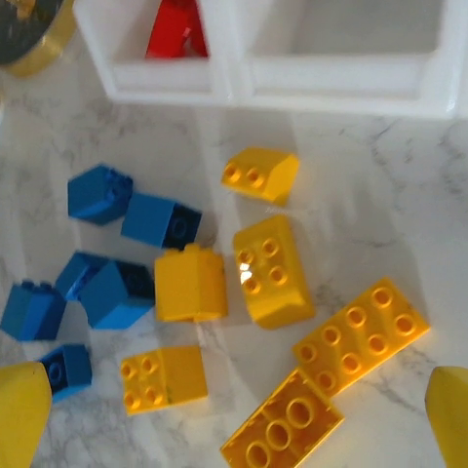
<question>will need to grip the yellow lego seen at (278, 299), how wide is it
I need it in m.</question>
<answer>Approx. 0.035 metres</answer>
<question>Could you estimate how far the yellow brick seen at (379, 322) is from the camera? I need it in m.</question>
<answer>Approx. 0.186 metres</answer>
